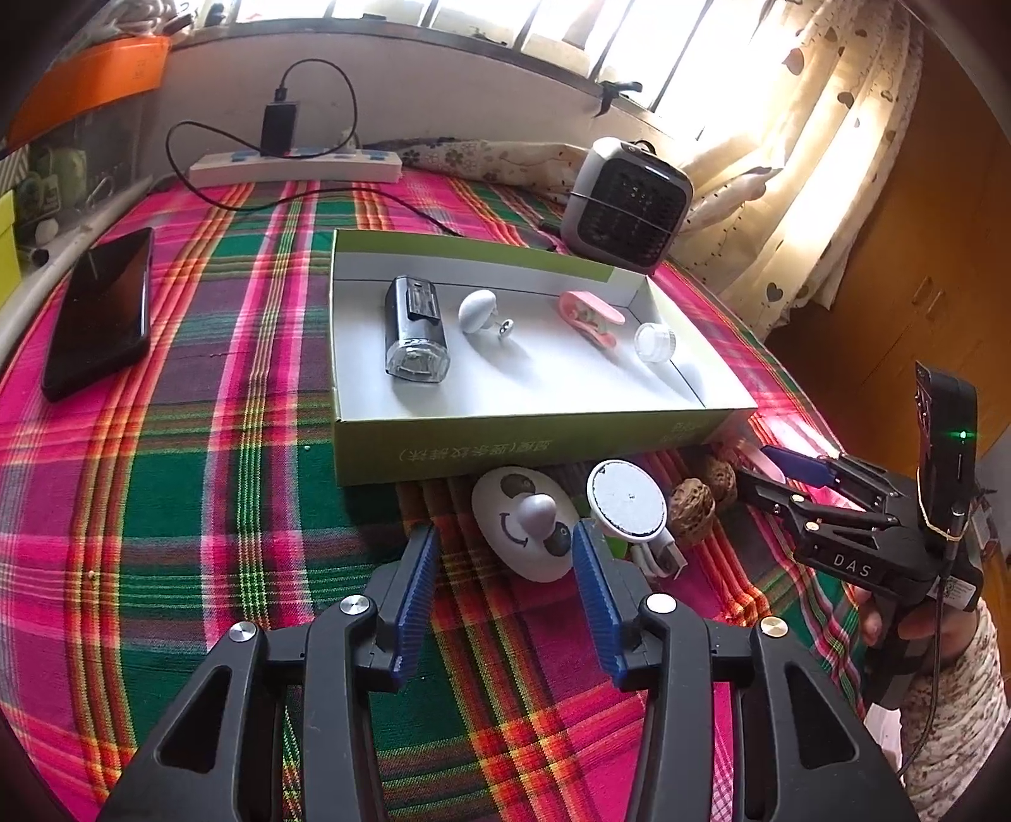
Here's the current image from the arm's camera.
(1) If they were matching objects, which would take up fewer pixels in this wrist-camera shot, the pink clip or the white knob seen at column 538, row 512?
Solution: the pink clip
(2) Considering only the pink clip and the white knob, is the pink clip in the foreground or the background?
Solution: the background
